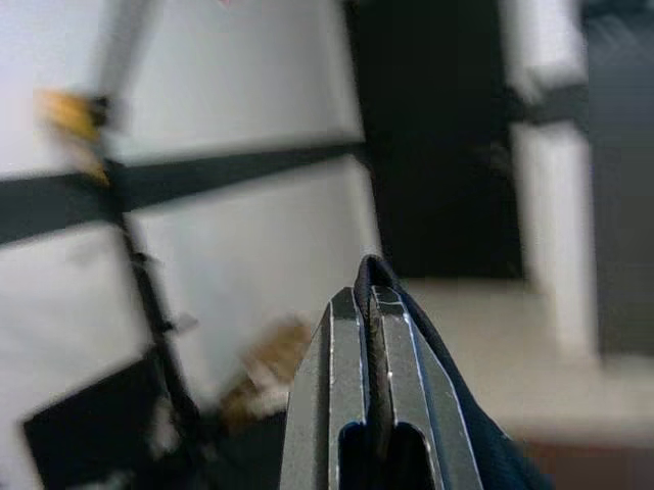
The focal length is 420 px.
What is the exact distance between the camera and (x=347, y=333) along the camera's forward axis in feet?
0.269

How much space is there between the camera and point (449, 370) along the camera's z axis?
0.081 metres

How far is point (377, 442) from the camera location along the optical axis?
0.068 metres

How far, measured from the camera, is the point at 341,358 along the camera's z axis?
0.076 meters

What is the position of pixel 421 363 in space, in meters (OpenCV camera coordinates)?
(0.017, 0.023, 0.076)

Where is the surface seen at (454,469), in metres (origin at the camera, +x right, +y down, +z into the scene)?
(0.019, 0.034, 0.062)

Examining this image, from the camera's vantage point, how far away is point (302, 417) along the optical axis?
0.069 m

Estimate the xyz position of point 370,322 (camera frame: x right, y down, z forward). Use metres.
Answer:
(0.009, 0.017, 0.088)

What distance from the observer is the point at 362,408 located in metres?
0.067

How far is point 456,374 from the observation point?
0.266 ft

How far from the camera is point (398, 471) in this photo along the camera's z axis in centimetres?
6.6

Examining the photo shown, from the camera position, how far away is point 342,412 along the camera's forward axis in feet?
0.220
